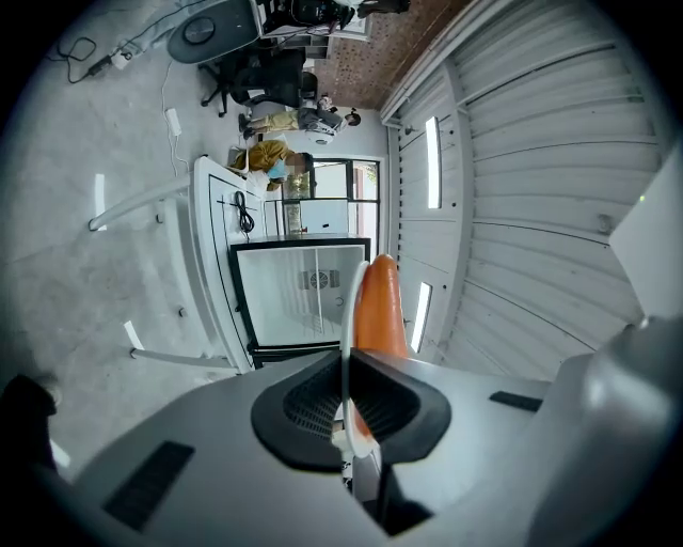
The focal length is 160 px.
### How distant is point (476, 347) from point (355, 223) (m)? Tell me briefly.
Straight line: 3.2 m.

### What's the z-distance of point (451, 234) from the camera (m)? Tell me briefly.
2.0 m or so.

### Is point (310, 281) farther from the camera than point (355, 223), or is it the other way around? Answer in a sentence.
Point (355, 223), it's more distant.

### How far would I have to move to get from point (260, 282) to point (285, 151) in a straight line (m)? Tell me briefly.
About 1.4 m.

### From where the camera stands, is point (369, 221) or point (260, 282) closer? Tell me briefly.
Should be point (260, 282).

